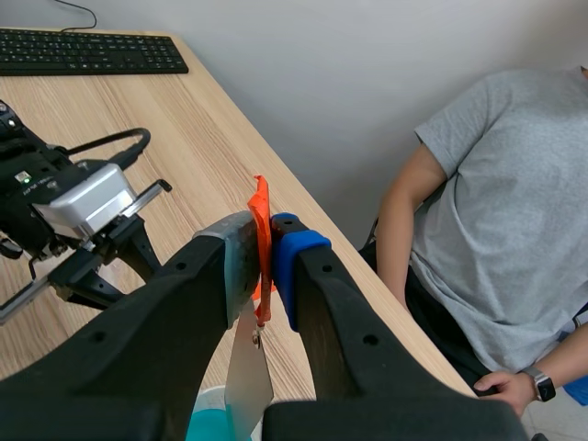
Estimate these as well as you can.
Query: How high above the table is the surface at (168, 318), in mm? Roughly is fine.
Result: 339 millimetres
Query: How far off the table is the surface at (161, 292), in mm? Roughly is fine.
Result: 342 millimetres
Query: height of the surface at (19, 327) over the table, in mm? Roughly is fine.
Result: 0 millimetres
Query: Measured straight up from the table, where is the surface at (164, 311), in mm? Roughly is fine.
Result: 342 millimetres
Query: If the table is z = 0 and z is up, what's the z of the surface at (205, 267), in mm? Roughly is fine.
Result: 336 millimetres
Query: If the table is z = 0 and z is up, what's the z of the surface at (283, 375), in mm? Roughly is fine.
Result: 0 millimetres
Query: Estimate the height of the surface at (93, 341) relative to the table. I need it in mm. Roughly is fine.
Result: 346 millimetres
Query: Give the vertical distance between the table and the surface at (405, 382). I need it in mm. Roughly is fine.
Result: 363 millimetres
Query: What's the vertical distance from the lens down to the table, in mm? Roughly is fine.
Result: 415 millimetres
